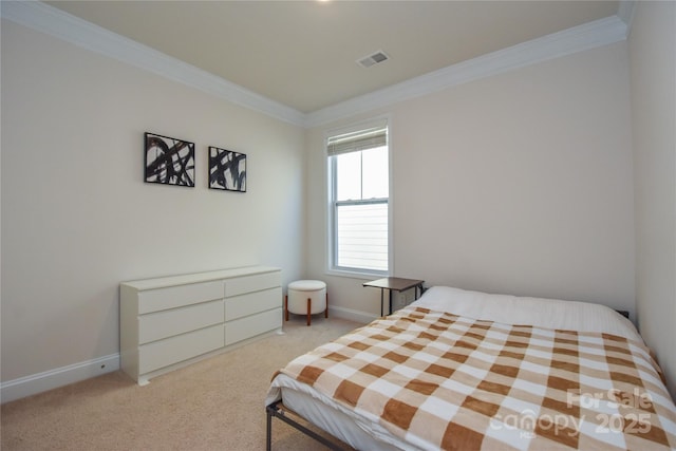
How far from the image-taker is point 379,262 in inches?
144

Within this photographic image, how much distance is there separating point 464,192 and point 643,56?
146cm

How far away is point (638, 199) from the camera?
2.07m

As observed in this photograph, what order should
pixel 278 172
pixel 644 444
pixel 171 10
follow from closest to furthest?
1. pixel 644 444
2. pixel 171 10
3. pixel 278 172

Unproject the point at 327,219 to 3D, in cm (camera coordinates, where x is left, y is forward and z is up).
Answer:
(13, 405, 8)

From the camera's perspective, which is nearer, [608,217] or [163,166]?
[608,217]

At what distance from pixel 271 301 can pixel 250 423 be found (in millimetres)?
1503

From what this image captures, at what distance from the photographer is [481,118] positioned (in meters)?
2.88

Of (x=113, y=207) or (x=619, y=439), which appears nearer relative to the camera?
(x=619, y=439)

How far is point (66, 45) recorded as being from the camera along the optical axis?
2264 millimetres

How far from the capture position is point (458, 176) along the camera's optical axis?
9.84 ft

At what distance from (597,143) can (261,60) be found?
2.89 m

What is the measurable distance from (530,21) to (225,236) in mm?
3297

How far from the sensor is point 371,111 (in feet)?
11.9

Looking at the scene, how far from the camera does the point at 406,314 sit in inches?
92.4

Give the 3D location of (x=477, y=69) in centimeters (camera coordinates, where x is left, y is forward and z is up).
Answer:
(-131, 287, 147)

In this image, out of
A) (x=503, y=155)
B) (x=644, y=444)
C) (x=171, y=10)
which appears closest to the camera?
(x=644, y=444)

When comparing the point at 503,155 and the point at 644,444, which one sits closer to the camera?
the point at 644,444

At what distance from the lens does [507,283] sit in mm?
2715

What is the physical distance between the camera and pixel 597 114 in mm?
2354

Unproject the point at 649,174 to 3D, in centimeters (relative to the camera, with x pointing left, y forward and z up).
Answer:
(-180, 177, 29)

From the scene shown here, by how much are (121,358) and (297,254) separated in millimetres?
2166

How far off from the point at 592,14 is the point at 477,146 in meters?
1.16
